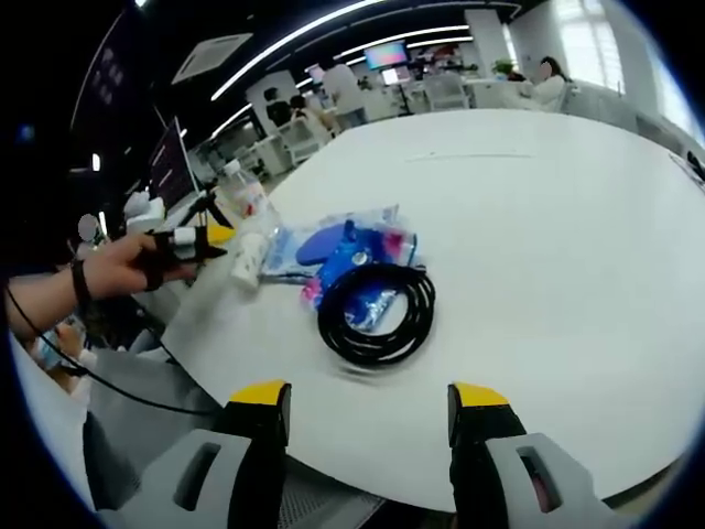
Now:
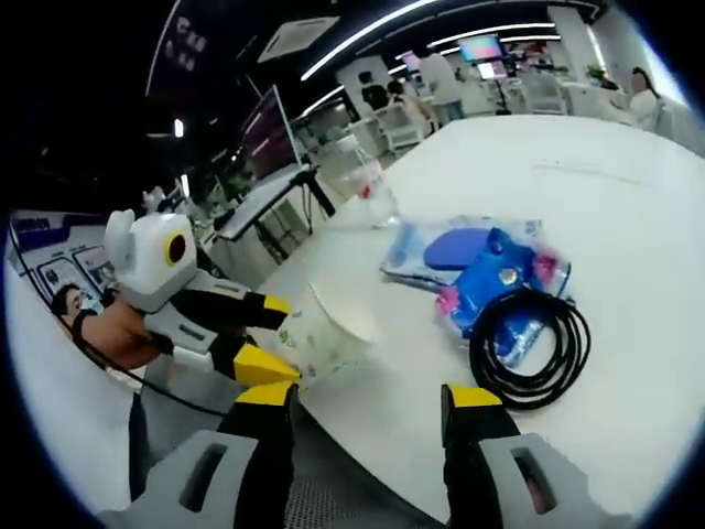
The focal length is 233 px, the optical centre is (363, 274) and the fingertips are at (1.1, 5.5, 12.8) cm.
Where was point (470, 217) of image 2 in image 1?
[337, 215]
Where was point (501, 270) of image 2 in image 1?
[355, 254]
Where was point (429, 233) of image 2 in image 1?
[302, 235]
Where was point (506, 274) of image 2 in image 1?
[358, 257]
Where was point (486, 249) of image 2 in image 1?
[344, 240]
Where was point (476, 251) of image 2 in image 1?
[336, 243]
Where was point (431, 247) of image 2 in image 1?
[302, 247]
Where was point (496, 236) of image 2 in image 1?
[351, 227]
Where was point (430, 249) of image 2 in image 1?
[301, 249]
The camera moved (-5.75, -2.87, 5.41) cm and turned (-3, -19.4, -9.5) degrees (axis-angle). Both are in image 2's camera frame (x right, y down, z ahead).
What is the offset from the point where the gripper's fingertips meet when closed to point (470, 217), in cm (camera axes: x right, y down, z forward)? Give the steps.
Match in image 1: (337, 215)
Lens distortion: too large to triangulate
Depth by eye ≈ 30.8 cm
Right of the camera ≈ 15.7 cm
Down from the camera ≈ -8.3 cm
From the fingertips = (right, down, depth) - fingertips = (15.7, -8.3, 30.8) - (1.1, 5.5, 12.8) = (14.6, -13.8, 18.0) cm
Is that point where the fingertips would close? no
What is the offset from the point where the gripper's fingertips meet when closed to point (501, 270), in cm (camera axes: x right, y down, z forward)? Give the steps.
Match in image 1: (355, 254)
Lens distortion: too large to triangulate
Depth by eye ≈ 21.9 cm
Right of the camera ≈ 14.8 cm
Down from the camera ≈ -0.4 cm
From the fingertips = (right, down, depth) - fingertips = (14.8, -0.4, 21.9) - (1.1, 5.5, 12.8) = (13.7, -5.9, 9.1) cm
Is that point where the fingertips would close? no
